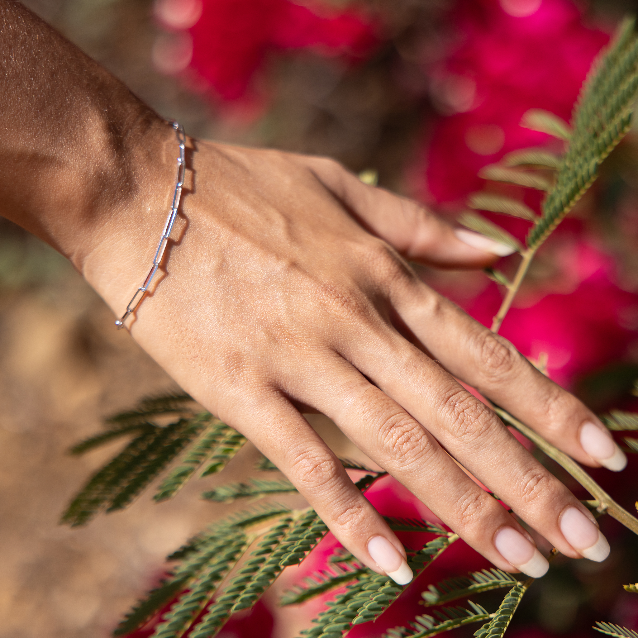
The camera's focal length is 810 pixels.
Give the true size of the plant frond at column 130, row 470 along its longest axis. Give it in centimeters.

It comes to about 5.4 centimeters.

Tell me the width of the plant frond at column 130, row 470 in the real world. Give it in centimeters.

1.3 centimeters or so.

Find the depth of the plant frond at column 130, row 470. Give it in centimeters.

I'd estimate 26.3 centimeters.

